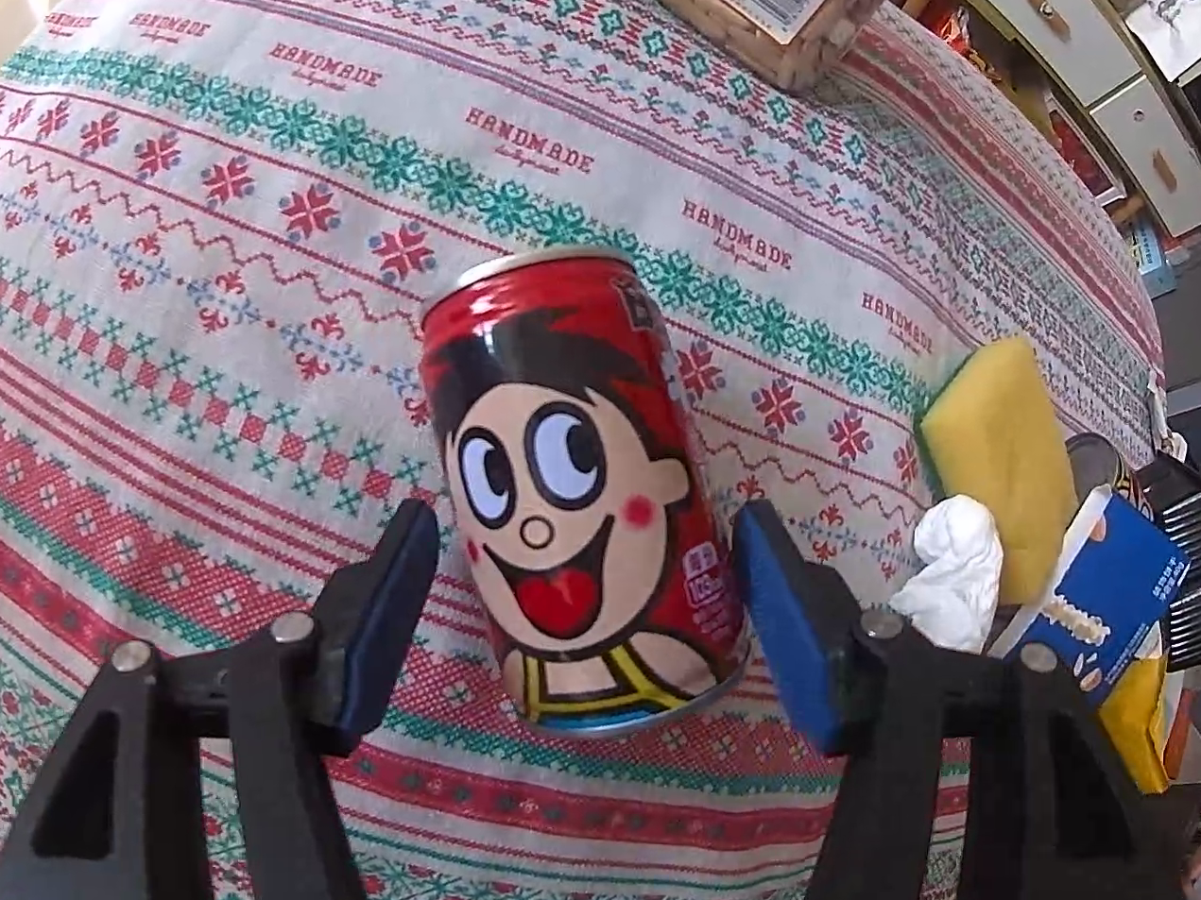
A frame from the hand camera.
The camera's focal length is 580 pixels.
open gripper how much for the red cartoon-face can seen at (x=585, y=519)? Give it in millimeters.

About 42 millimeters.

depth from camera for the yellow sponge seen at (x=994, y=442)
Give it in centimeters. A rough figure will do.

The yellow sponge seen at (x=994, y=442) sits about 15 centimeters away.

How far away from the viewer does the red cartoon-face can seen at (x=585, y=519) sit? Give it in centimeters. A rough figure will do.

Estimated at 9 centimeters.

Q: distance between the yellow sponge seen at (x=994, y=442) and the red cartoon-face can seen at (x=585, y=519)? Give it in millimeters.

I'd say 149 millimeters.

